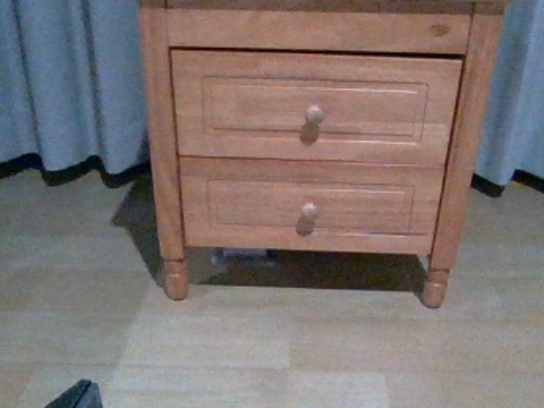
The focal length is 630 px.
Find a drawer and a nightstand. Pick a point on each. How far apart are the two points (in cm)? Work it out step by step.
Drawer: pixel (255, 105), depth ~ 81.5 cm
Nightstand: pixel (318, 76), depth ~ 79.5 cm
Difference in the image plane ~ 8.6 cm
Depth difference = 81.5 - 79.5 = 2.0 cm
Straight-line distance = sqrt(difference in the image plane**2 + depth difference**2) = sqrt(8.6**2 + 2.0**2) = 8.8 cm
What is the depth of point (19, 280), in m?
1.047
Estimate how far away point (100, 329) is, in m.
0.940
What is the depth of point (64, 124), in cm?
119.8
